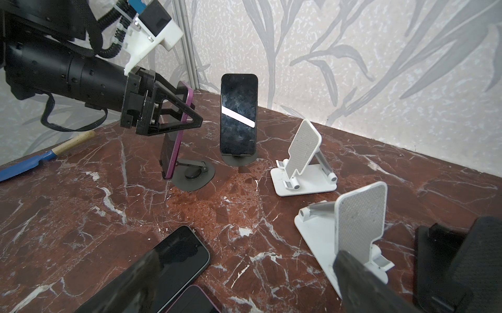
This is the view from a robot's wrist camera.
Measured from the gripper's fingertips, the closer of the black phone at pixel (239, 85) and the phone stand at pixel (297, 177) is the phone stand.
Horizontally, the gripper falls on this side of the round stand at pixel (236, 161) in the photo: right
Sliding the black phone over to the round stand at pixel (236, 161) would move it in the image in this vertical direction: down.
